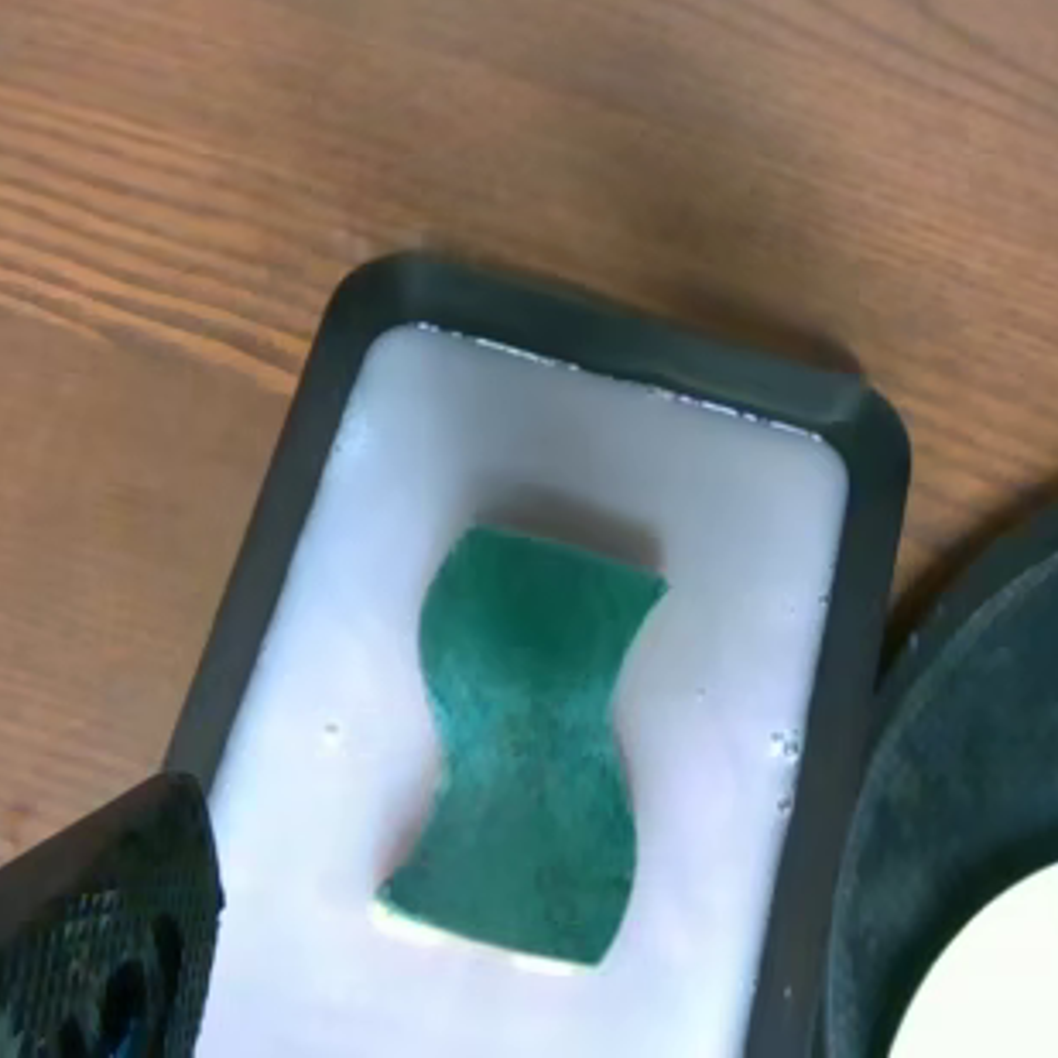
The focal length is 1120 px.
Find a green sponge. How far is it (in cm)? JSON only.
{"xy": [515, 881], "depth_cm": 30.5}
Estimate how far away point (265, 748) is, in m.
0.33
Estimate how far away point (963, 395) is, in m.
0.41
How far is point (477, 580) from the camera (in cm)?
33.2
